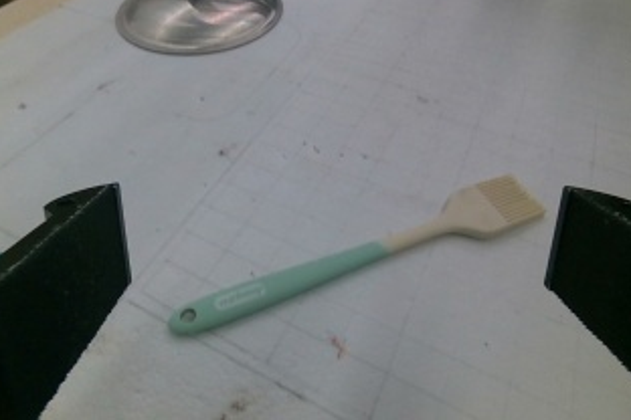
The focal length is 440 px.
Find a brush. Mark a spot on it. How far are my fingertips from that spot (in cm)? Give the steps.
Where the fingertips would meet: pixel (330, 206), depth ≈ 11.4 cm
Brush: pixel (350, 267), depth ≈ 21.9 cm
Ahead = object depth - fingertip depth = 21.9 - 11.4 = 10.5 cm
Right of the fingertips ≈ 1.9 cm
Down from the fingertips ≈ 3.8 cm
Straight-line distance = √(ahead² + right² + down²) = √(10.5² + 1.9² + 3.8²) = 11.3 cm
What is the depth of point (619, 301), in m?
0.062
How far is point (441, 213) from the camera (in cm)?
24.2
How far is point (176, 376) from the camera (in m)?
0.186
